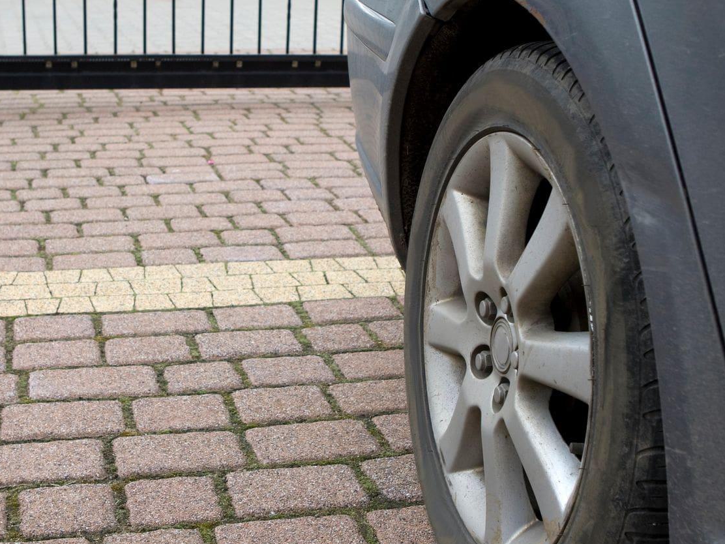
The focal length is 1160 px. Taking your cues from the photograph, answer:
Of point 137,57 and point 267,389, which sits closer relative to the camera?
point 267,389

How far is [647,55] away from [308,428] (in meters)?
1.65

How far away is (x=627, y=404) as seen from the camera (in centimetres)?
145

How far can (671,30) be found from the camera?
1.31 m

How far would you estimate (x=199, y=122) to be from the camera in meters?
6.36

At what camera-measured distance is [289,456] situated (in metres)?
2.67

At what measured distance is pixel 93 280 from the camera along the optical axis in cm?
377

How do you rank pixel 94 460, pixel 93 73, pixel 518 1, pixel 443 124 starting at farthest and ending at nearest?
pixel 93 73, pixel 94 460, pixel 443 124, pixel 518 1

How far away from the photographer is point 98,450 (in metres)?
2.65

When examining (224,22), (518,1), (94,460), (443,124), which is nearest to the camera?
(518,1)

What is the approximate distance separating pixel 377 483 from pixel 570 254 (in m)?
1.06

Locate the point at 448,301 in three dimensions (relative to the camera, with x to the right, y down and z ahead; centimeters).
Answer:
(16, 5, 214)

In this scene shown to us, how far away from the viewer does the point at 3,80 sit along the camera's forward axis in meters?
6.41

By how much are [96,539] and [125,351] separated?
3.22ft

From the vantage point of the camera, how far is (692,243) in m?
1.29

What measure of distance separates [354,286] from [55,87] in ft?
11.1

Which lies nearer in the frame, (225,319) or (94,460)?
(94,460)

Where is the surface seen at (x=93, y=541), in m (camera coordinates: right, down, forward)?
(-0.53, 0.53, 2.28)

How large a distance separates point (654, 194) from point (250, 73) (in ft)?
18.6

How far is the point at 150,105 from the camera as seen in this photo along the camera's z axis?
6.82m

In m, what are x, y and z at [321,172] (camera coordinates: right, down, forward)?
(-0.19, -0.46, 5.34)

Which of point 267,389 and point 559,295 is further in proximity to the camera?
point 267,389

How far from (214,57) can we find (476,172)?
4973 mm
